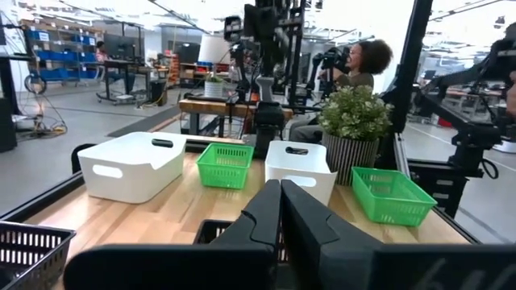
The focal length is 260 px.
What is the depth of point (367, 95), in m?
0.595
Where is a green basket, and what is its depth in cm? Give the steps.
Position in the image: (395, 200)
Opposite edges: (354, 193), (436, 202)
Apparent size = √((436 - 354)² + (202 - 193)²) = 82 px
True size ≈ 15.0 cm
Distance = focal length × true size / apparent size = 260 × 15.0 / 82 = 47.6 cm
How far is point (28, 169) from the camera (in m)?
2.370
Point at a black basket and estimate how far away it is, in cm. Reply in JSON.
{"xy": [35, 246], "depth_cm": 30.8}
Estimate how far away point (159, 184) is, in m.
0.514
